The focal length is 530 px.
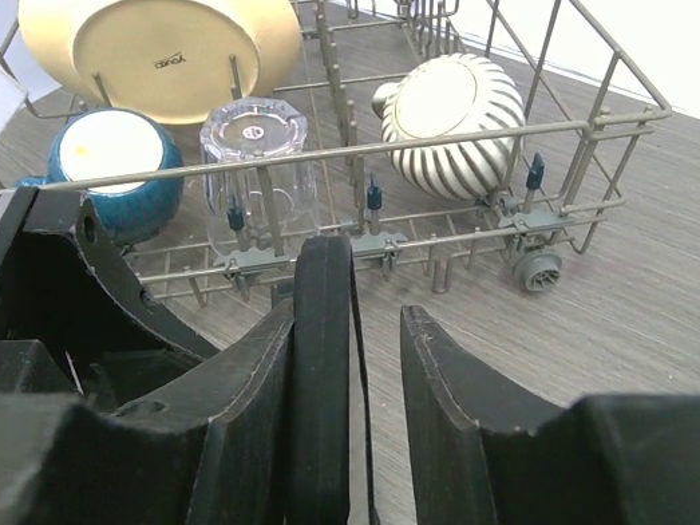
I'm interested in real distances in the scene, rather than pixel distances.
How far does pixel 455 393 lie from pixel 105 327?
0.115 meters

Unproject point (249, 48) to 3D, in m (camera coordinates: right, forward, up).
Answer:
(-0.075, 0.389, 0.159)

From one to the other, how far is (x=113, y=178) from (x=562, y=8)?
1.776ft

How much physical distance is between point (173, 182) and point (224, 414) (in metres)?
0.302

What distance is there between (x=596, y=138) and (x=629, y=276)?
172 millimetres

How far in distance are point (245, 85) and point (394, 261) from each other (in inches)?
7.95

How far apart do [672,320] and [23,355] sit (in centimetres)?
41.0

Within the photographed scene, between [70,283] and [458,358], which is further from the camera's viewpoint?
[70,283]

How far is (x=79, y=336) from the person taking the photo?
15.8 centimetres

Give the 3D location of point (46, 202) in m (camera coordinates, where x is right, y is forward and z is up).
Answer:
(-0.081, 0.140, 0.016)

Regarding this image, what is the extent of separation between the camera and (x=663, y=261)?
0.414 meters

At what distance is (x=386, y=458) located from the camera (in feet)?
1.062

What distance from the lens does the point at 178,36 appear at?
1.226 feet

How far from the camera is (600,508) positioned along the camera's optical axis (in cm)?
3.6

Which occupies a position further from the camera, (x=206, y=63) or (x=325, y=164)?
(x=325, y=164)

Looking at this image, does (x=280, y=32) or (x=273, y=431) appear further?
(x=280, y=32)

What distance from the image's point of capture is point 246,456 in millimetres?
85

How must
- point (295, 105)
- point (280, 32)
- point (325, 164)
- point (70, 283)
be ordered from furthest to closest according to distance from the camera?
1. point (295, 105)
2. point (325, 164)
3. point (280, 32)
4. point (70, 283)

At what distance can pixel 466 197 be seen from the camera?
0.371 m

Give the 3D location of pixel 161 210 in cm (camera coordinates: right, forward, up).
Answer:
(-12.6, 35.2, 3.5)

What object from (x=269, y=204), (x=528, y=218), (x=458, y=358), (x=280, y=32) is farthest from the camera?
(x=280, y=32)

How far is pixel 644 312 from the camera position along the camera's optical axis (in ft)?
1.262

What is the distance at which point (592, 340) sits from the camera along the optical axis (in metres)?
0.371
